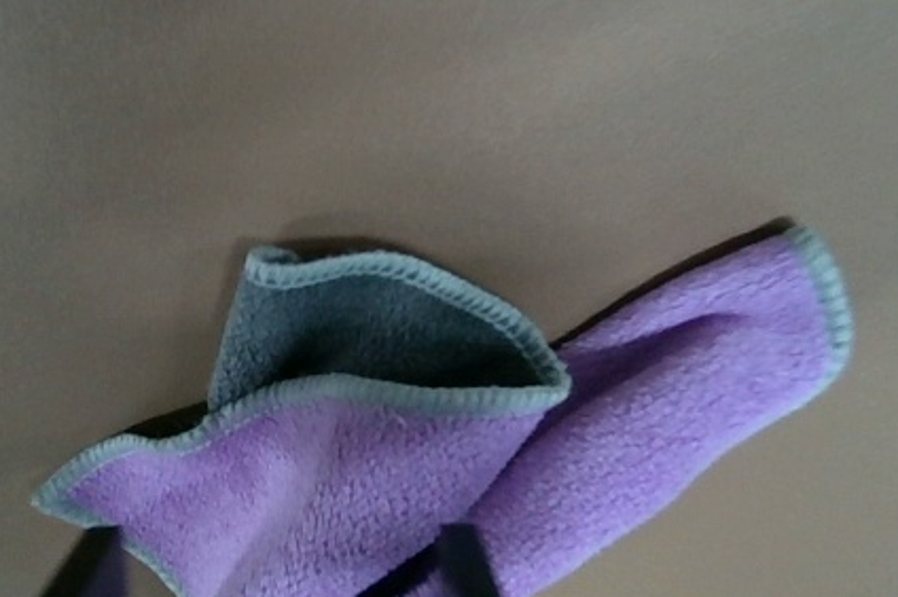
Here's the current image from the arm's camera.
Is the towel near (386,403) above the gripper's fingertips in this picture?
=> Yes.
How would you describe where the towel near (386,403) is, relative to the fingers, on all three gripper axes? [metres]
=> 0.021 metres right, 0.029 metres up and 0.008 metres forward, relative to the hand.
